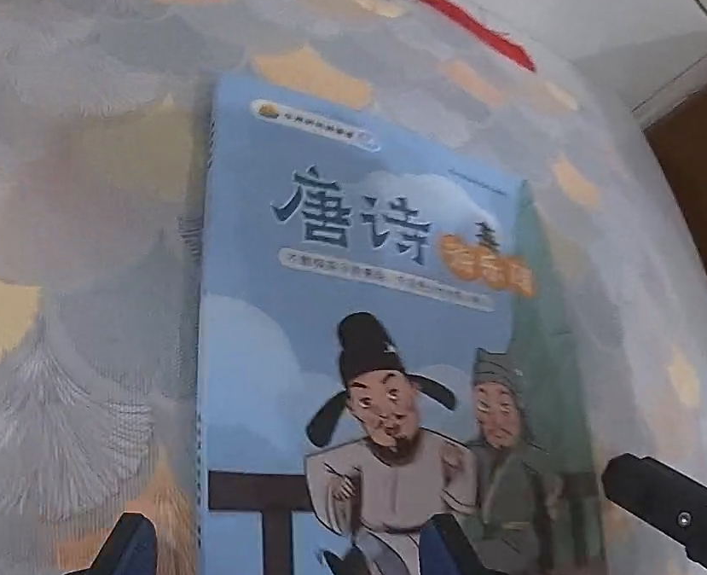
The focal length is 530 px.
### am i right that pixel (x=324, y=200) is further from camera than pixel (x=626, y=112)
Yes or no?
No

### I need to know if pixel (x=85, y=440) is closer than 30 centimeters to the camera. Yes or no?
Yes

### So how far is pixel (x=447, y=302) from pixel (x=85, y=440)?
~13.3 centimeters

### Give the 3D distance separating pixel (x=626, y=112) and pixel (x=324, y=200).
~50.8 centimeters

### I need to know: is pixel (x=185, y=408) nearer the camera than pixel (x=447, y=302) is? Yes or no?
Yes

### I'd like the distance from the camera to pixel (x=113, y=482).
~11.3 centimeters

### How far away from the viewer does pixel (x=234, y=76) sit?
~20.1 centimeters

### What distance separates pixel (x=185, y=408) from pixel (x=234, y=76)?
~13.9 centimeters

